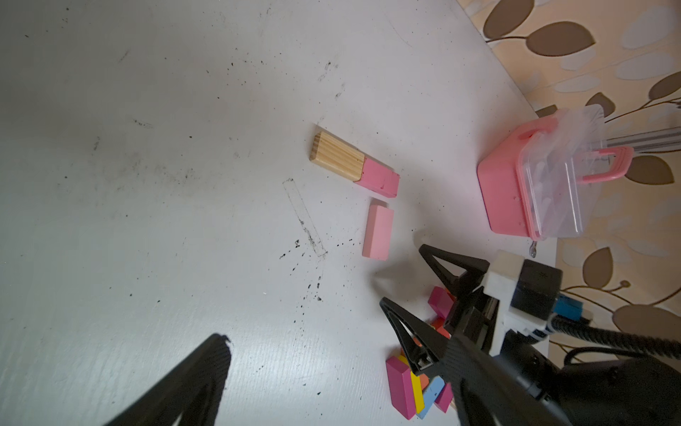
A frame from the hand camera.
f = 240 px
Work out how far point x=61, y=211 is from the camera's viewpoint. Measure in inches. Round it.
6
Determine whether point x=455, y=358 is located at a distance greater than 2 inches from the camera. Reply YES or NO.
YES
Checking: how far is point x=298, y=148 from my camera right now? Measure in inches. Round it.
10
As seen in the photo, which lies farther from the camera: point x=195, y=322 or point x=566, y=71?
point x=566, y=71
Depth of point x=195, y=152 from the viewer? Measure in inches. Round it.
8
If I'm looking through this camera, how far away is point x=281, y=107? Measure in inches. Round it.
9
